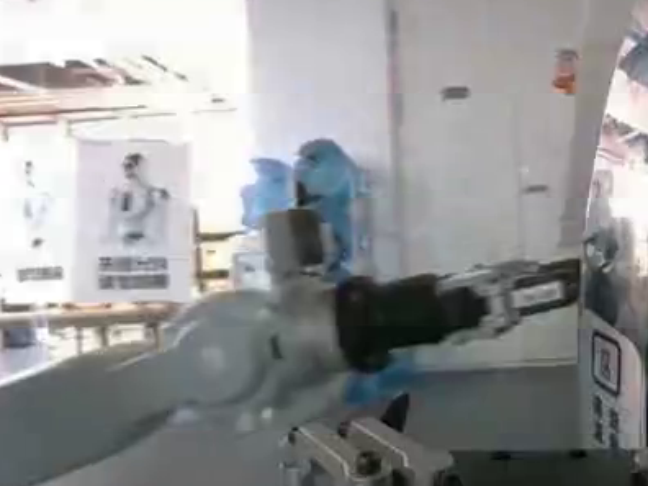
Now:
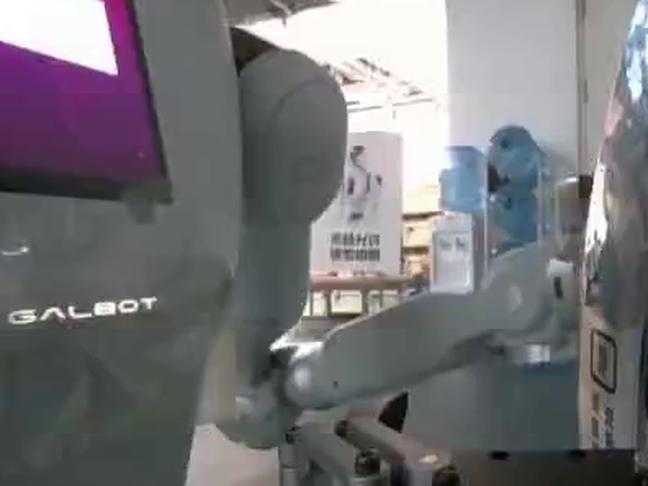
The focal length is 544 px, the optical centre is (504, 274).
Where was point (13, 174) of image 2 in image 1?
out of view
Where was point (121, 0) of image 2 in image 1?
out of view
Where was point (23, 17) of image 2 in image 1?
out of view
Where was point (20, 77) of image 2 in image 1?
out of view
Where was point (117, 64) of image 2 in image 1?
out of view
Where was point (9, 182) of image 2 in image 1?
out of view
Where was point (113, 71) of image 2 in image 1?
out of view
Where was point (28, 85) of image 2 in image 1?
out of view
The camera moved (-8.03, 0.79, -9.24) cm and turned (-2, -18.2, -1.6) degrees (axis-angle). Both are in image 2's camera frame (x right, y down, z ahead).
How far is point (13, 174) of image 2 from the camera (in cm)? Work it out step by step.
Same point in image 1: out of view, so can't triangulate
Estimated depth: about 15.4 cm
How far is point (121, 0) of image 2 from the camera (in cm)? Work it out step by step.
Same point in image 1: out of view, so can't triangulate
Estimated depth: about 19.9 cm
